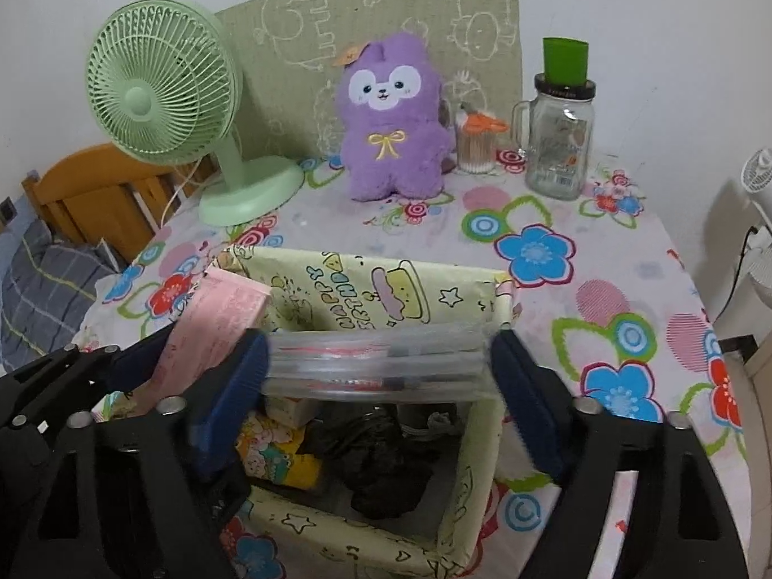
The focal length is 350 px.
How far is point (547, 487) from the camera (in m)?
0.157
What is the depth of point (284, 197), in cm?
46.5
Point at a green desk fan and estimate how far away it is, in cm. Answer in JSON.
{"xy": [163, 76], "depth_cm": 27.7}
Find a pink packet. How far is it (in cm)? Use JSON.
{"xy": [226, 303], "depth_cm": 15.4}
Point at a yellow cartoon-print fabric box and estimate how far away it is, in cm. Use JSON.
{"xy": [317, 290], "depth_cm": 22.4}
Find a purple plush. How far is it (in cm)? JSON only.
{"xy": [395, 145], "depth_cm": 38.7}
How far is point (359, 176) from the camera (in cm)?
41.2
